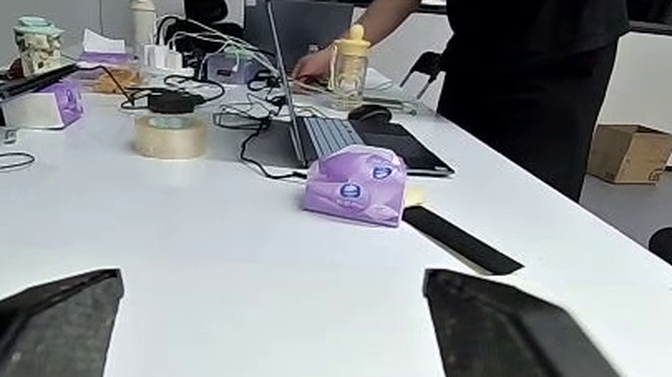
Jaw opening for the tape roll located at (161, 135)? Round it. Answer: 10 centimetres.
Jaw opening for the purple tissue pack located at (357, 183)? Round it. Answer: 11 centimetres.
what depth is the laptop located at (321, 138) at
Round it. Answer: 87 centimetres.
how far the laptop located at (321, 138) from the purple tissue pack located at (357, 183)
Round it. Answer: 32 centimetres.
